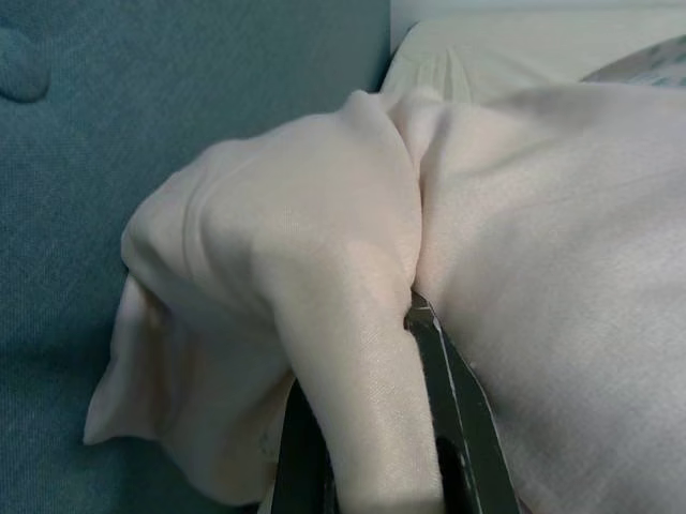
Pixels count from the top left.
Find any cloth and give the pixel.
(354,354)
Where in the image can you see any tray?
Not found.
